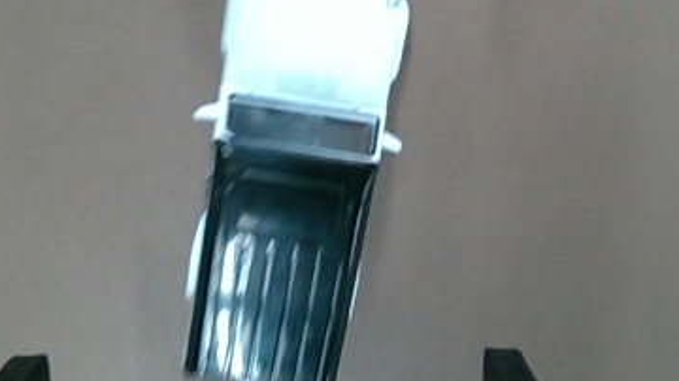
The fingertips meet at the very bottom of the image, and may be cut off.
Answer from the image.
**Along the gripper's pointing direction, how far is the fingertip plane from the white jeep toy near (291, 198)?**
I'd say 1.1in.

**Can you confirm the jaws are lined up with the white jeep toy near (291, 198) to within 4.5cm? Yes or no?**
yes

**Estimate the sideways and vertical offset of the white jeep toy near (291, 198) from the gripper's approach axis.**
You'd move 0.1in right and 1.3in up.

